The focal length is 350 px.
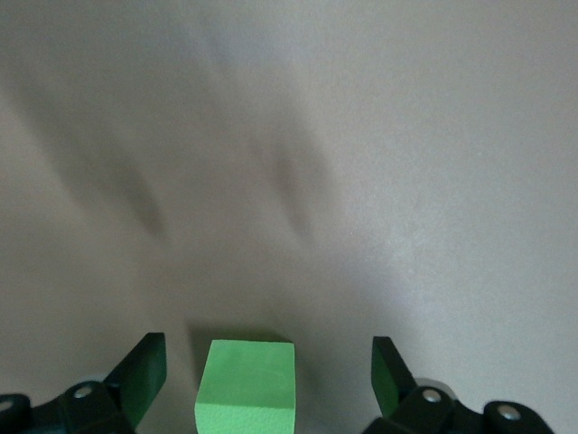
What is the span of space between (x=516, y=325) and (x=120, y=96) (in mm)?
301

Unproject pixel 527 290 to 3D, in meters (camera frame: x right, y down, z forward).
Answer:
(0.162, 0.048, 0.237)

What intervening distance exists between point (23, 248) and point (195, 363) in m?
0.142

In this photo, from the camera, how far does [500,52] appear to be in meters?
0.190

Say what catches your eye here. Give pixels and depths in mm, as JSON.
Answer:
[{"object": "green block", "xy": [247, 389], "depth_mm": 203}]

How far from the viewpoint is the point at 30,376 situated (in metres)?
0.268

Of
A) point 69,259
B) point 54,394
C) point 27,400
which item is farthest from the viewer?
point 54,394

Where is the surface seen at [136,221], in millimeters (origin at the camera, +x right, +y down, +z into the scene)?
(-100, 1, 226)

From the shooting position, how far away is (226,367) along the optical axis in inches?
8.58

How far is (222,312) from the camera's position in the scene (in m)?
0.247

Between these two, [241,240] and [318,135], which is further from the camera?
[241,240]

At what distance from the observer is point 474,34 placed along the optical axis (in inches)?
7.39

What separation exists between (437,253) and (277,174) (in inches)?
4.60

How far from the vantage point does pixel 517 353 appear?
25.4cm

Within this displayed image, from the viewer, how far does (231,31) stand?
18.9 centimetres

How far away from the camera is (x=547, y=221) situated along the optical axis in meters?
0.221

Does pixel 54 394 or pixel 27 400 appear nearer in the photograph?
pixel 27 400

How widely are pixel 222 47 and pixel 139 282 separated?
16.1 cm
